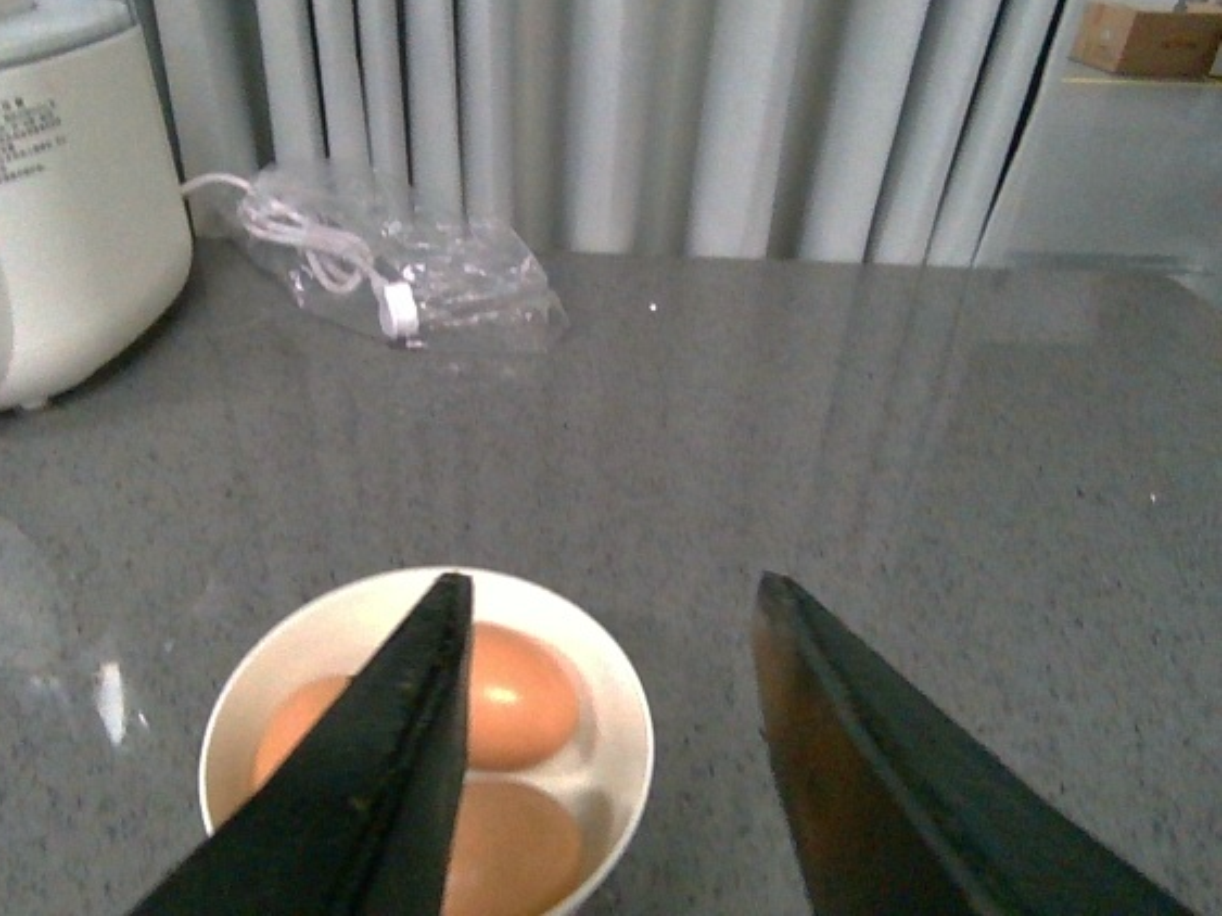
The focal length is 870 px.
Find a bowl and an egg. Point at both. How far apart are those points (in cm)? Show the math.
Bowl: pixel (597, 773), depth ≈ 24.8 cm
Egg: pixel (524, 704), depth ≈ 24.8 cm
Gap in the image plane ≈ 2.9 cm
Depth gap = 24.8 - 24.8 = 0.0 cm
Straight-line distance = √(gap in the image plane² + depth gap²) = √(2.9² + 0.0²) = 2.9 cm
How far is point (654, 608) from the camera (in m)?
0.330
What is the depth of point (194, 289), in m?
0.565
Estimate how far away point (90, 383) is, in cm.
46.4
